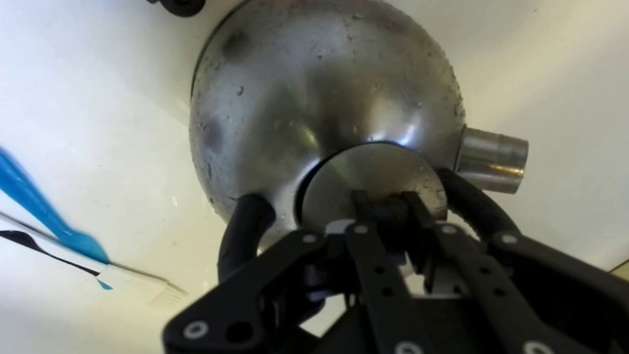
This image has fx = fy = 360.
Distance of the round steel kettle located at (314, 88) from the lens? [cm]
~15.6 cm

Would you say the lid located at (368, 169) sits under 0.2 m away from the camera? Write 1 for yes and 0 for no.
1

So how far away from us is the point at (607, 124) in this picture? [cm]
~38.2 cm

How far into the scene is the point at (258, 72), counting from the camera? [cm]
~16.1 cm

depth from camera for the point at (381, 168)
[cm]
~15.4 cm

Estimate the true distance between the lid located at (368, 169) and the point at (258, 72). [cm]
~6.6 cm

